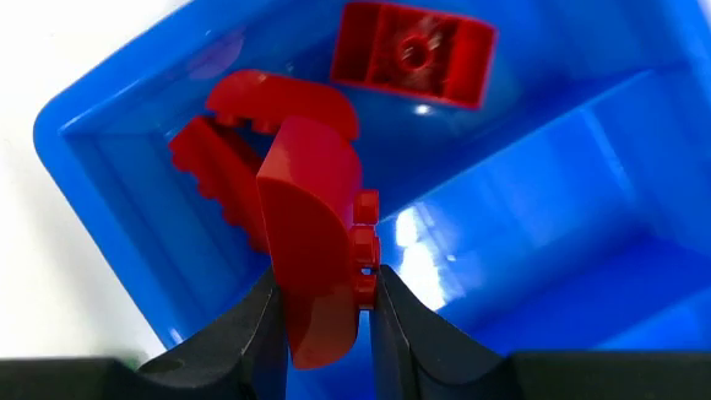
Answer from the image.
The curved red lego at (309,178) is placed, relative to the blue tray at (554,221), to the left in this shot.
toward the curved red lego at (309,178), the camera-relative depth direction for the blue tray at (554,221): closer
